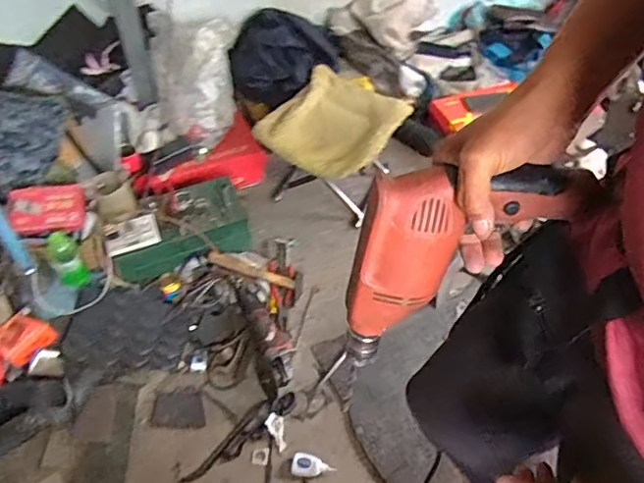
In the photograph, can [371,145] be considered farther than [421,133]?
No

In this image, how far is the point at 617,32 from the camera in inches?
14.61

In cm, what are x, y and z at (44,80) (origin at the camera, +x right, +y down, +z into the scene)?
(-65.0, -37.6, 129.8)

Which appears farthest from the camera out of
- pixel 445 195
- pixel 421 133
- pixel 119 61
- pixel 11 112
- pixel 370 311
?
pixel 421 133

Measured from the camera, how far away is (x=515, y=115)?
389 millimetres

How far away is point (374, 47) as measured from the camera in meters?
1.543

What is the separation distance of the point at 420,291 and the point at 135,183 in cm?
108.7

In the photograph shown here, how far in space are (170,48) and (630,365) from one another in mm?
1179

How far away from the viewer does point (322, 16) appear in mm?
1583

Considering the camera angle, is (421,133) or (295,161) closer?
(295,161)

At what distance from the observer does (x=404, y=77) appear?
1.660 metres

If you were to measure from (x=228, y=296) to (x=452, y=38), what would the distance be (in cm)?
108.2

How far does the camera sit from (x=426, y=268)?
0.448 meters

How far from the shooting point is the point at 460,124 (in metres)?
1.612

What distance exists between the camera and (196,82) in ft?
4.533

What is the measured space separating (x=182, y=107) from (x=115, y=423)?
76.0 cm

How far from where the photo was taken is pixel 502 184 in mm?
417

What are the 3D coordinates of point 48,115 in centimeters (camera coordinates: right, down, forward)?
(-58.7, -27.1, 119.0)

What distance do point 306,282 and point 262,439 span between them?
40.8cm

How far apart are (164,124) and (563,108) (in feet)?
4.066

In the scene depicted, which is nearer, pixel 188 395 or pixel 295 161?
pixel 188 395

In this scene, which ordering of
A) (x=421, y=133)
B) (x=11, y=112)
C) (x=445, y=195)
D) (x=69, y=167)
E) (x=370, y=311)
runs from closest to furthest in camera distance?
(x=445, y=195), (x=370, y=311), (x=11, y=112), (x=69, y=167), (x=421, y=133)

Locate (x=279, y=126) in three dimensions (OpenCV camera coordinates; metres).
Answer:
(-0.109, -0.295, 1.415)
